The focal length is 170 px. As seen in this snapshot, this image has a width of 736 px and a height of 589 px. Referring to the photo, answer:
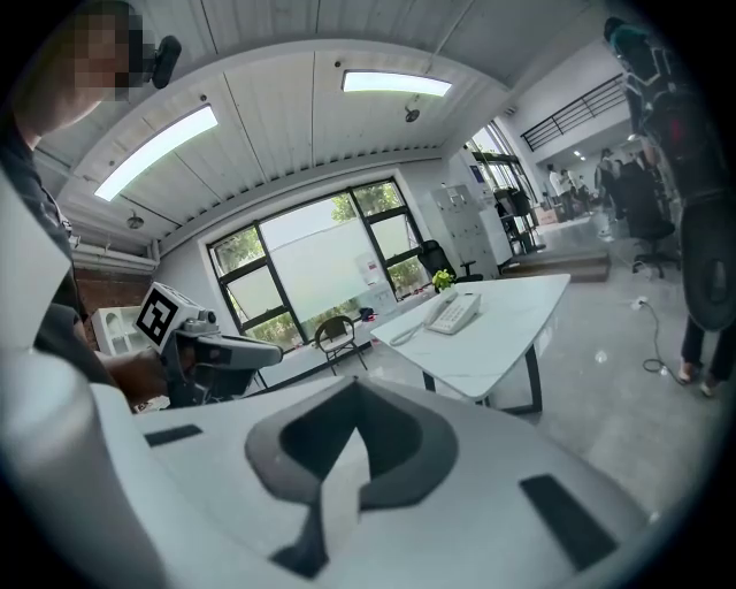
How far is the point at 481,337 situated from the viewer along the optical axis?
17.61 inches

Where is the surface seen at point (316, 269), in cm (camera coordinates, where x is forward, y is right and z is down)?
(274.4, -76.2, -39.3)

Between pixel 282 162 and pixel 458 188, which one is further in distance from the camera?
pixel 458 188

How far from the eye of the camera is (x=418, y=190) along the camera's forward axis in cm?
280.3

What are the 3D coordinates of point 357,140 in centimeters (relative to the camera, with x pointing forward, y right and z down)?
(207.4, -10.0, -225.7)

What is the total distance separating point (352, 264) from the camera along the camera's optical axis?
9.459ft

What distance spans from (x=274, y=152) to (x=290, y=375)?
3063mm

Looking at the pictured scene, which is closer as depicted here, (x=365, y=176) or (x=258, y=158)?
(x=258, y=158)

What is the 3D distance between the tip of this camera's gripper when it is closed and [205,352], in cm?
17.7

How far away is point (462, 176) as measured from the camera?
121.76 inches

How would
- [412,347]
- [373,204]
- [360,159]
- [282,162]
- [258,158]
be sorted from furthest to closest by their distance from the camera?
[373,204], [360,159], [282,162], [258,158], [412,347]

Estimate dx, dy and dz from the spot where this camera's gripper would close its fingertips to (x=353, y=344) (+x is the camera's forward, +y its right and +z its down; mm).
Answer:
(2042, -123, 588)

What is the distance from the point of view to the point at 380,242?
3.02 metres

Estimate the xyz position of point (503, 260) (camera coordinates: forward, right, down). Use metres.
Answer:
(2.721, 2.607, -0.627)

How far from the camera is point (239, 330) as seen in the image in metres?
2.41

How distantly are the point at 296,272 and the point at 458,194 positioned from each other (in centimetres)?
300.6

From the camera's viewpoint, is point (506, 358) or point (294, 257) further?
point (294, 257)

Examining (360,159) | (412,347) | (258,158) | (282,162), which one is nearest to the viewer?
(412,347)

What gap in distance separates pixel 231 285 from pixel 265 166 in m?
1.88

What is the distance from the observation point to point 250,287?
2.51 meters

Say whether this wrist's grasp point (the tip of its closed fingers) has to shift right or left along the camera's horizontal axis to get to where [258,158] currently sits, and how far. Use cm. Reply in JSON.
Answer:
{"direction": "left", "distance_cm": 128.6}

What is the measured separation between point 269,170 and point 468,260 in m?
3.24

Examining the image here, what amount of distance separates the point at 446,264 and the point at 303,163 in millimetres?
2588

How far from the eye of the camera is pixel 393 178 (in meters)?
2.99

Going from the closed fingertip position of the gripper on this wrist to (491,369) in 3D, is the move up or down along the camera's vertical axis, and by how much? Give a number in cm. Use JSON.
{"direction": "down", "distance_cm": 11.6}

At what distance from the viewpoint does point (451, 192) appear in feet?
8.13

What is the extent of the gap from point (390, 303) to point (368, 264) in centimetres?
61.9
